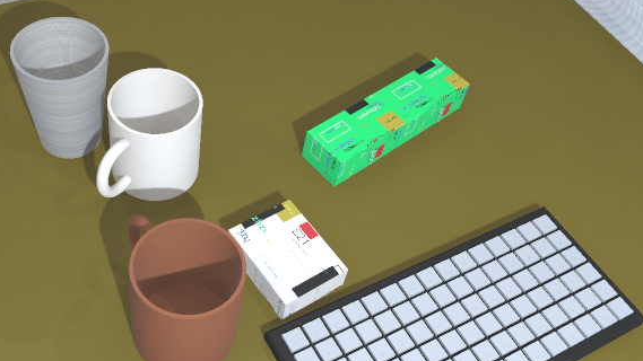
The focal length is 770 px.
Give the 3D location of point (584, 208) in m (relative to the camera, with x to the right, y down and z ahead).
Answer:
(0.252, 0.026, 0.774)

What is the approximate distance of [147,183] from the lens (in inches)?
26.52

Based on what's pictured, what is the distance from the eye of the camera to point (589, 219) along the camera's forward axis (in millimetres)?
766

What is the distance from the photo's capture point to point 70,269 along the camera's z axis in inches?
25.08

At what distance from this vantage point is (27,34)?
0.649 metres

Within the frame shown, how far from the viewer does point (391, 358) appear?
0.623m

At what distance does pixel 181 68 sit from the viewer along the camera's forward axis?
80.4cm

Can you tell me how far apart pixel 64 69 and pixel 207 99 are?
149 millimetres

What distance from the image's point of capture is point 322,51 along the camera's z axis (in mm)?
855

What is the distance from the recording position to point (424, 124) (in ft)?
2.600

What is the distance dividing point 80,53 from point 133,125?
0.271 ft

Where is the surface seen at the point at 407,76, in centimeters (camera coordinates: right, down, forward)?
(8.6, -10.6, 79.6)

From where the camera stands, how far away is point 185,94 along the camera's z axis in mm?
685

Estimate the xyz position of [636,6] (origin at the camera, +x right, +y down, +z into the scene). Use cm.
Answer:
(35.5, -19.8, 90.9)

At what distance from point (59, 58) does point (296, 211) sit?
25.8cm
